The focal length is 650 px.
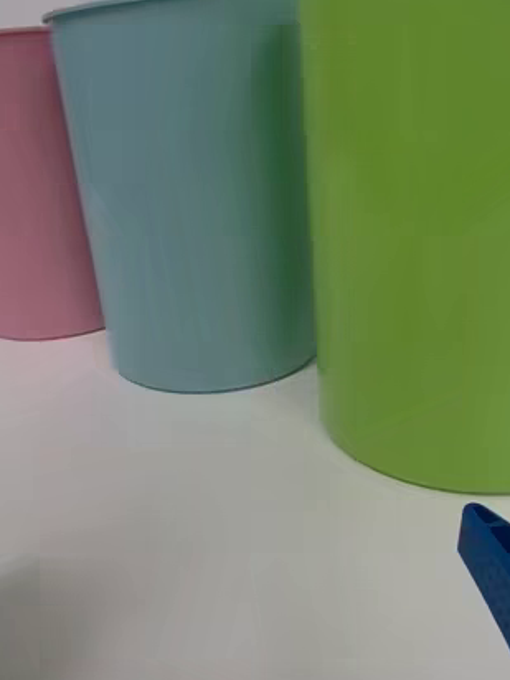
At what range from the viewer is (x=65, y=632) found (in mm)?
234

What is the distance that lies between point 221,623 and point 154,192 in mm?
226

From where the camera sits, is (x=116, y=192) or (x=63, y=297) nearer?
(x=116, y=192)

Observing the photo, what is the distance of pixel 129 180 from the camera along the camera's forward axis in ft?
1.182

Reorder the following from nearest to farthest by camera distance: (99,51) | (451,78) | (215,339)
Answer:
(451,78), (99,51), (215,339)

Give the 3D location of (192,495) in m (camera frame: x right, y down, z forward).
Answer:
(-0.030, 0.075, 0.309)

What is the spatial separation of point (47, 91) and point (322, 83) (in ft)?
0.812

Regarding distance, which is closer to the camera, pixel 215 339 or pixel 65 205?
pixel 215 339

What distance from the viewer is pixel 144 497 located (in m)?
0.310

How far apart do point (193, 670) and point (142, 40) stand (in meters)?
0.287

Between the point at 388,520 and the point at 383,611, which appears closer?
the point at 383,611

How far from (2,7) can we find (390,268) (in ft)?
2.307

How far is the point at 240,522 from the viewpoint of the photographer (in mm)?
290

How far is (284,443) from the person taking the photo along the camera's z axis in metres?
0.350

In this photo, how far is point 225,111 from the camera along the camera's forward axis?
0.340 meters

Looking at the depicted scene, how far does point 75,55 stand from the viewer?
0.349m

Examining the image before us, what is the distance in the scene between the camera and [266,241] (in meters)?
0.377

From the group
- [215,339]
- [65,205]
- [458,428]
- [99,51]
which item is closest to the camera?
[458,428]

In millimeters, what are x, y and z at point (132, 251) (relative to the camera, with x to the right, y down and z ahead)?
(-72, -52, 379)

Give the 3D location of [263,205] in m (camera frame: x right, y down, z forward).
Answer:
(0.004, -0.075, 0.367)

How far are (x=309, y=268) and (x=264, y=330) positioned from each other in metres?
0.048

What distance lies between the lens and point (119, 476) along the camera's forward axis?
12.95 inches

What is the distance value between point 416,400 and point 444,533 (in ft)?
0.187
